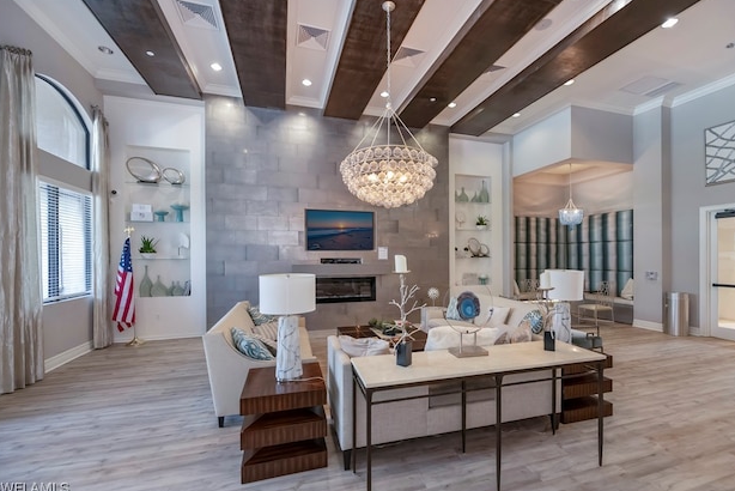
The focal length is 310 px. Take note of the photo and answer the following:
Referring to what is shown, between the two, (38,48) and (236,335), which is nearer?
(236,335)

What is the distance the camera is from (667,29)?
3943 millimetres

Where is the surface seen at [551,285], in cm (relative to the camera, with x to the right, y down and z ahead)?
(161, 35, 274)

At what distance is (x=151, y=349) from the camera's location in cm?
495

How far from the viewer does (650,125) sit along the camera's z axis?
19.9 feet

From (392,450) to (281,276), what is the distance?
158cm

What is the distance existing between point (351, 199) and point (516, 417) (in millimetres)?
4563

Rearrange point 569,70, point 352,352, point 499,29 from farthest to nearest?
point 569,70
point 499,29
point 352,352

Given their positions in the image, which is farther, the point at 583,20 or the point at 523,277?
the point at 523,277

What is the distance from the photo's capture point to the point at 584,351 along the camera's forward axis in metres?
2.44

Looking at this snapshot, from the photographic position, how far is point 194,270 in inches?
223

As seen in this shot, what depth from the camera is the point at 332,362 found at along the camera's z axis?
2.65m

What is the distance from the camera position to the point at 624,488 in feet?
6.62

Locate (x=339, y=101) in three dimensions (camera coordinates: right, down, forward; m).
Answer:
(-0.47, -2.44, 5.34)

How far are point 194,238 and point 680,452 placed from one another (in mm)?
6646

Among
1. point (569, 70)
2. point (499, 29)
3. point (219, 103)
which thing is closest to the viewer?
point (499, 29)

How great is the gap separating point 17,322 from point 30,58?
2.93 meters

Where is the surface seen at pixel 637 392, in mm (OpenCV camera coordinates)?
(2919, 1585, 3369)

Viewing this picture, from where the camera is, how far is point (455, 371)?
2.03 meters

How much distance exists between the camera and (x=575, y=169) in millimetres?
7704

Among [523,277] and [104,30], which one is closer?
[104,30]

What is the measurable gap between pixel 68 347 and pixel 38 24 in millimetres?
4147

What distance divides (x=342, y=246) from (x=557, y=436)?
438 cm
